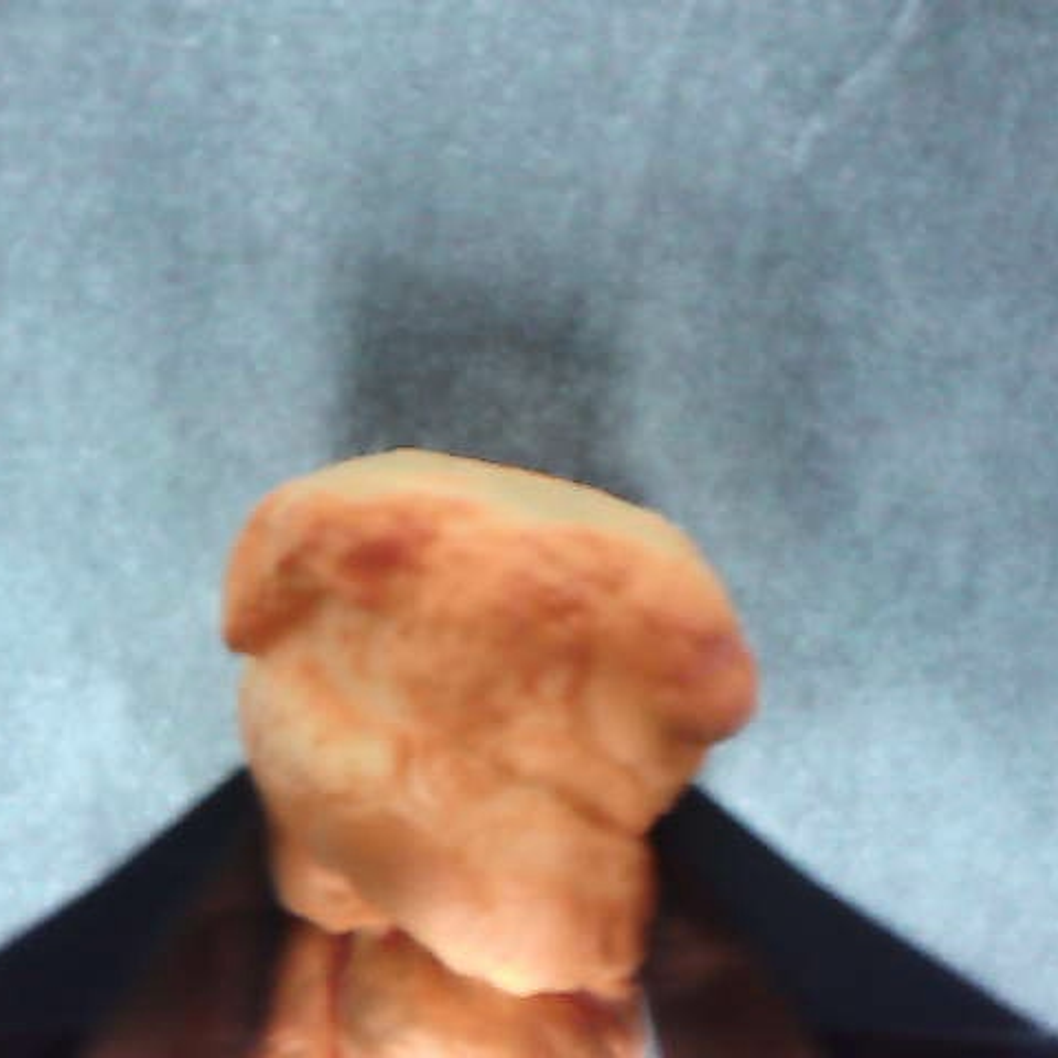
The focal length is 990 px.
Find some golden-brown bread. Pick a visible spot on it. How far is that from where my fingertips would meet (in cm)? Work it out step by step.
Where the fingertips would meet: pixel (457, 765), depth ≈ 12.3 cm
Golden-brown bread: pixel (499, 666), depth ≈ 8.1 cm
Forward = object depth − fingertip depth = 8.1 − 12.3 = -4.2 cm
Right of the fingertips ≈ 0.3 cm
Down from the fingertips ≈ -1.8 cm
Straight-line distance = √(forward² + right² + down²) = √((-4.2)² + 0.3² + (-1.8)²) = 4.6 cm
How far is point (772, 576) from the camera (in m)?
0.125
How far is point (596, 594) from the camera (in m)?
0.083
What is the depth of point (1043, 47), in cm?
10.5
